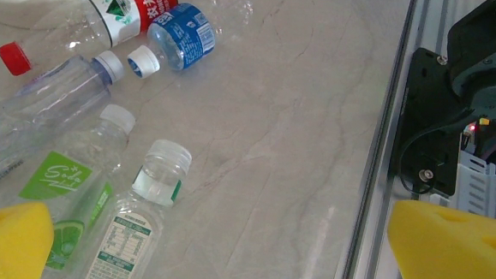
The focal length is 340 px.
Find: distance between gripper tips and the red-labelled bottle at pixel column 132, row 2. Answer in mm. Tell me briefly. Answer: It measures 313 mm.
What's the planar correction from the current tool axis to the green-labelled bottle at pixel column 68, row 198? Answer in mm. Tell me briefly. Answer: Shift 114 mm left and 113 mm down.
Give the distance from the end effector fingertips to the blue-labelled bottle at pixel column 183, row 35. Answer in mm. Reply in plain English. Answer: Around 274 mm to the blue-labelled bottle at pixel column 183, row 35.
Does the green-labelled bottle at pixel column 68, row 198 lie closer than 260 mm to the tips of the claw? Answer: Yes
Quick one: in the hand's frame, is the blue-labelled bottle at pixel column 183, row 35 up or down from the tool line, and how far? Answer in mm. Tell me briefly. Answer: You'd move 27 mm down.
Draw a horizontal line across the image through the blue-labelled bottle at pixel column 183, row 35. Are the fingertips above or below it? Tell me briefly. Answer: The fingertips appear below the blue-labelled bottle at pixel column 183, row 35 in the image.
